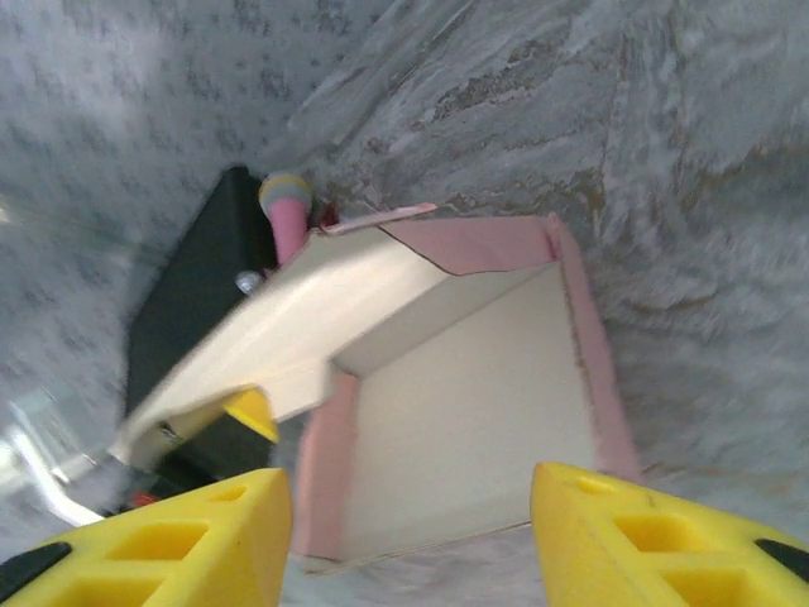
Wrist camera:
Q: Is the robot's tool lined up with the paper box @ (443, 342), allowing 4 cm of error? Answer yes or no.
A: no
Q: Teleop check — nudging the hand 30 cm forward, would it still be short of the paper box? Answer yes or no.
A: no
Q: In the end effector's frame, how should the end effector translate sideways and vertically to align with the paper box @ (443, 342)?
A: 2.1 cm right, then 7.1 cm down
